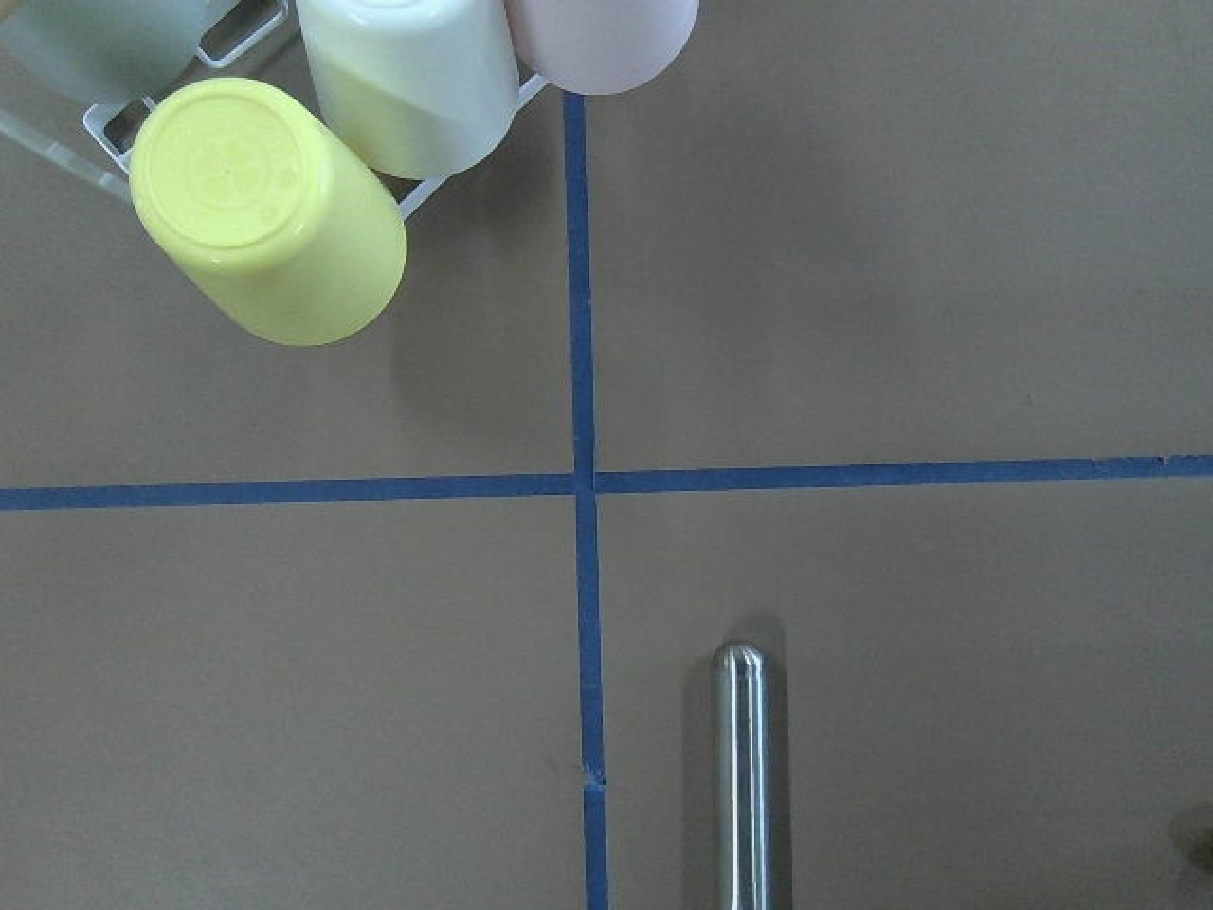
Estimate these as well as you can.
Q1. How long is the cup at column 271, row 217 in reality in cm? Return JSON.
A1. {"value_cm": 9.4}

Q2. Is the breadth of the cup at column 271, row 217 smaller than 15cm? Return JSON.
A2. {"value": true}

